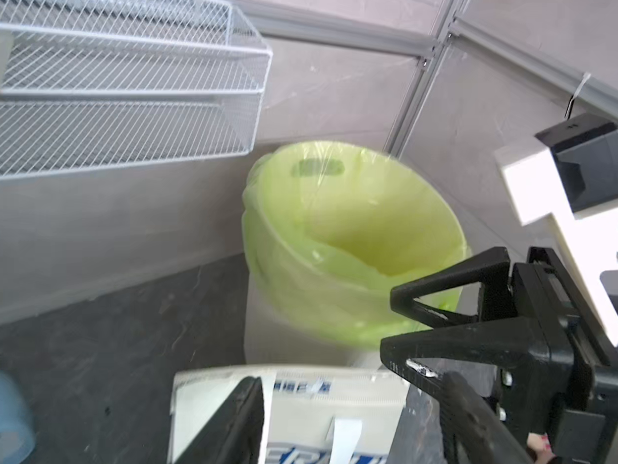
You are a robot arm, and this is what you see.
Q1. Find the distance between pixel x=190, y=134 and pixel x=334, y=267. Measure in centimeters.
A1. 25.2 cm

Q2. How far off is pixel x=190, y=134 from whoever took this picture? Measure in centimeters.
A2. 42.9 cm

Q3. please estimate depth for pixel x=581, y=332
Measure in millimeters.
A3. 141 mm

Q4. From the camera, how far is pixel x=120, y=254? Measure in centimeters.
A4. 59.2 cm

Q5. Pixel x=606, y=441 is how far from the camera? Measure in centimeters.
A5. 13.0 cm

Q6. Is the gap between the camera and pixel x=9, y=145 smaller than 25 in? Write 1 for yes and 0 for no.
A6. 1

